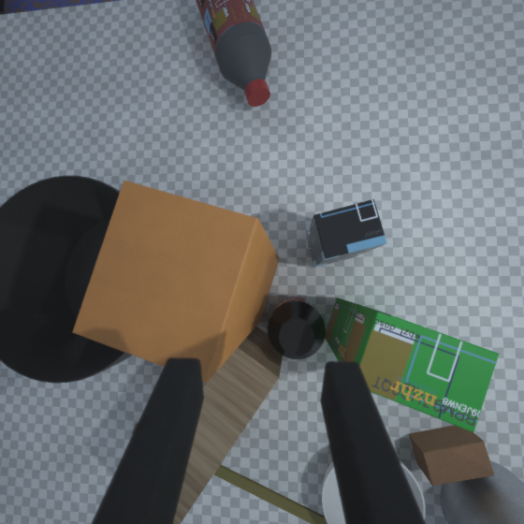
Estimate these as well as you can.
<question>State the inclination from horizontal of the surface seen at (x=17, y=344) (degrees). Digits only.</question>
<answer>88</answer>
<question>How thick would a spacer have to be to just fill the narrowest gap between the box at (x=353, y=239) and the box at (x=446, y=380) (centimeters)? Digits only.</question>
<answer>4.4</answer>
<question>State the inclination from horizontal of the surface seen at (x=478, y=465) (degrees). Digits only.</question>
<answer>0</answer>
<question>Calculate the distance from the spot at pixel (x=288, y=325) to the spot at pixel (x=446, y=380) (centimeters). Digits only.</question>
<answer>11.3</answer>
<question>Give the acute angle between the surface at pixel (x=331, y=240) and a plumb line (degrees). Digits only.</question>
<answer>90</answer>
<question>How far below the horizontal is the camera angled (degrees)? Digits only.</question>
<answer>82</answer>
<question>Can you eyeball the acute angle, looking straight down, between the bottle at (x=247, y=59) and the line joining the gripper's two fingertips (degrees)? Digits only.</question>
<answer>70</answer>
